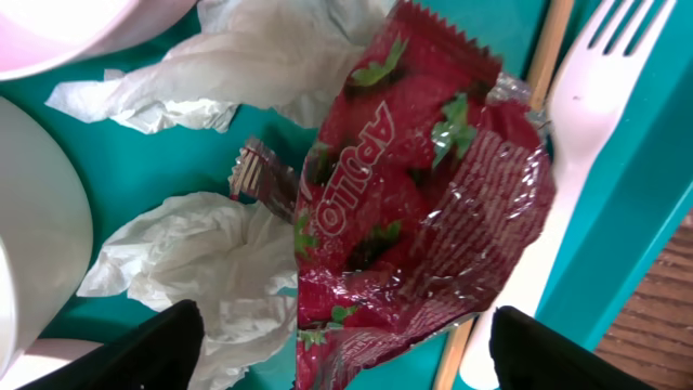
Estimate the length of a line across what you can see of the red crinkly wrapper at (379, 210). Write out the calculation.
Physical size ≈ 5.6 cm
Endpoints: (305, 162), (500, 289)
Size in pixels = √((500 - 305)² + (289 - 162)²) = 233 px
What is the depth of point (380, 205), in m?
0.079
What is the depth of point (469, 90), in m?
0.067
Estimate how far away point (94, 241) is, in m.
0.139
